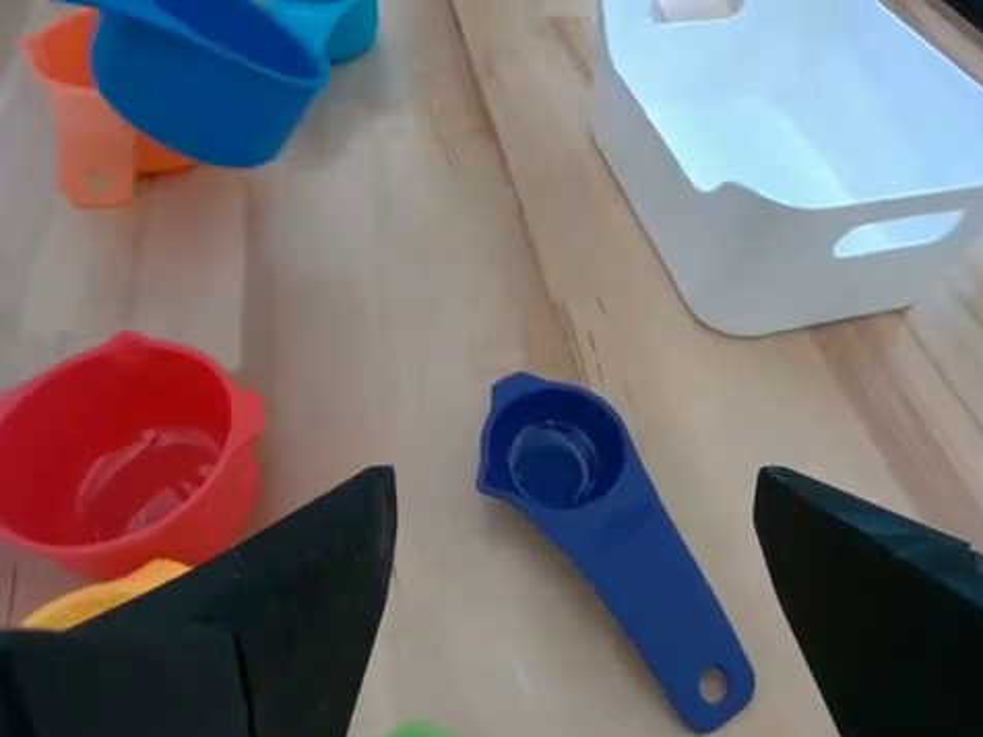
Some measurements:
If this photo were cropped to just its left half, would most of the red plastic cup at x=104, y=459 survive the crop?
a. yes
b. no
a. yes

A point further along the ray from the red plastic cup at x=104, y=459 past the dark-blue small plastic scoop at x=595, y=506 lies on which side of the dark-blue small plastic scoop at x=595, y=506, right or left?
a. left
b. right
b. right

